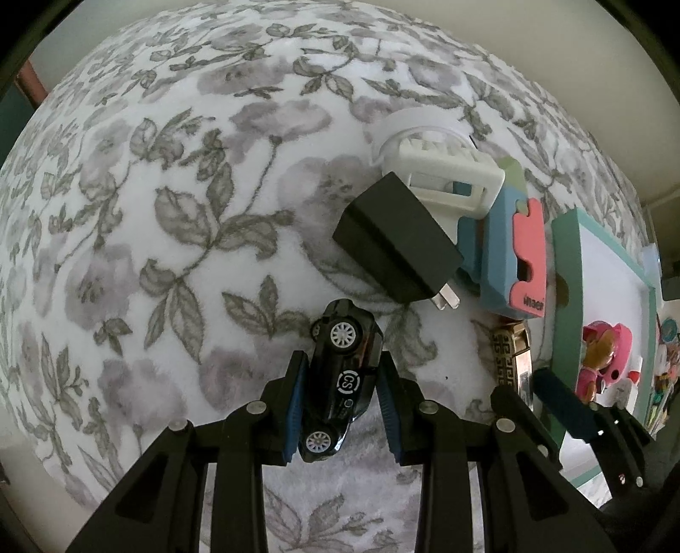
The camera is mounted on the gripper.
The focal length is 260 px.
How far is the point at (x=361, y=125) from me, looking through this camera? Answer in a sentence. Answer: In this image, the depth of the point at (x=361, y=125) is roughly 0.148 m.
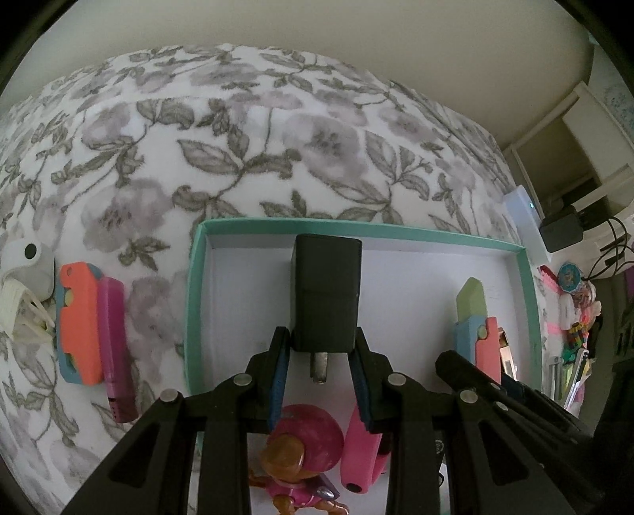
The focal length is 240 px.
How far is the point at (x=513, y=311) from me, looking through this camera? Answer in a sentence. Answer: In this image, the depth of the point at (x=513, y=311) is roughly 0.190 m.
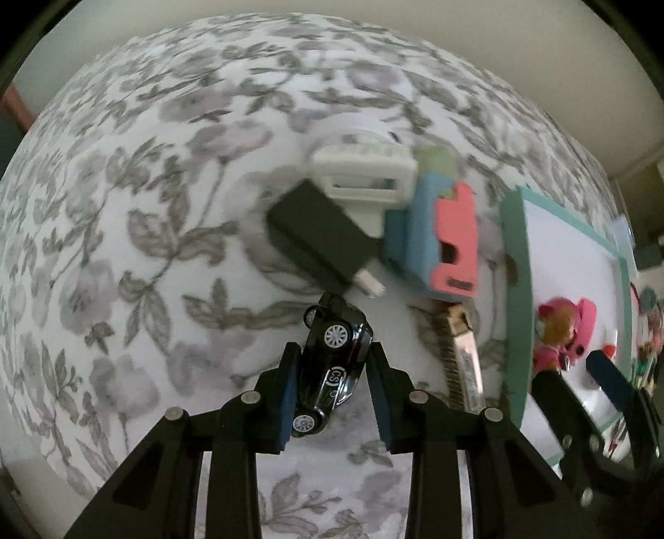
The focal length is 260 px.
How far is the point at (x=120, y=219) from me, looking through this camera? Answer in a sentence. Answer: In this image, the depth of the point at (x=120, y=219) is roughly 0.132 m.
